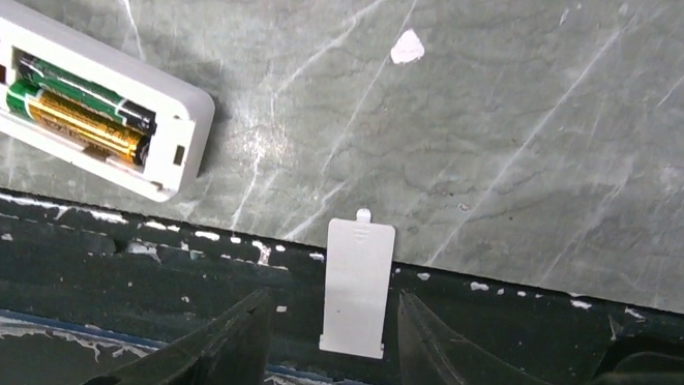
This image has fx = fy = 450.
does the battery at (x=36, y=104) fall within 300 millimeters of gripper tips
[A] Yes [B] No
A
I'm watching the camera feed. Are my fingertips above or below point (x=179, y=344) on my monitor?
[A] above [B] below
A
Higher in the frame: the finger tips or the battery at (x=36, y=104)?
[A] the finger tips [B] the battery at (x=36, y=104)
B
